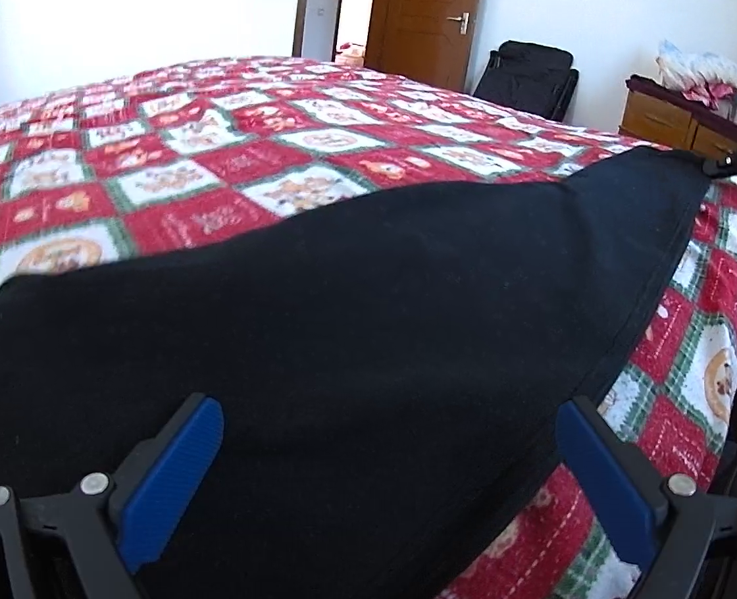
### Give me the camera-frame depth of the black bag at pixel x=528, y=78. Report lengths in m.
1.982 m

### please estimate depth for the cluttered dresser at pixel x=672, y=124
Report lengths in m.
1.144 m

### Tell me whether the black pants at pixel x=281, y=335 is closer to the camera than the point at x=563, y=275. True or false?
True

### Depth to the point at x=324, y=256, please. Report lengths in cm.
16.3 cm

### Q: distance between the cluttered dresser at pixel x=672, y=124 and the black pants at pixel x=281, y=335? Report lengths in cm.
174.0 cm

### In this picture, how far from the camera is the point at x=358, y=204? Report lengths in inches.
7.9 in

